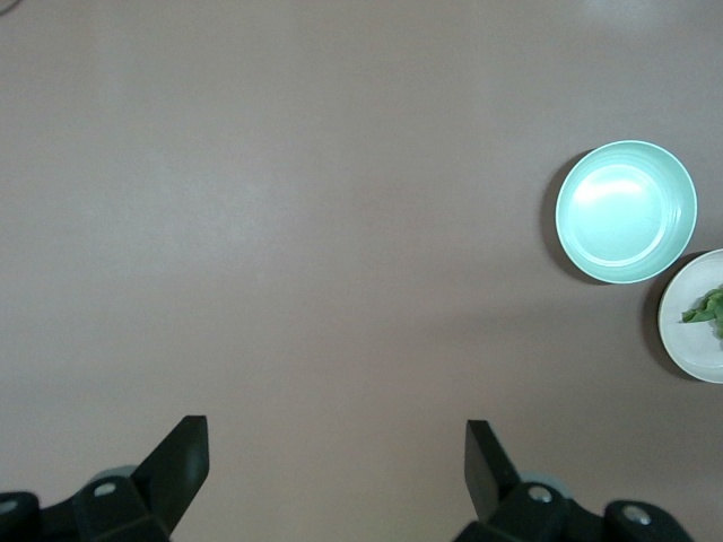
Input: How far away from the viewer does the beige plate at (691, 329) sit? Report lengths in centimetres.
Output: 64.4 centimetres, roughly.
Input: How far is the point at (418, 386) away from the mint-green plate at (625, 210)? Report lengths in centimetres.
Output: 39.4 centimetres or so.
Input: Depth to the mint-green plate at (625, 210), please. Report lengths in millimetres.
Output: I'd estimate 626 millimetres.
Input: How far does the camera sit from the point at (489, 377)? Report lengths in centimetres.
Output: Close to 65.6 centimetres.
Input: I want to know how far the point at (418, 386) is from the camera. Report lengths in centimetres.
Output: I'd say 65.8 centimetres.
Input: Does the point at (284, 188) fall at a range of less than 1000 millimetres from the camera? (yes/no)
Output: Yes.
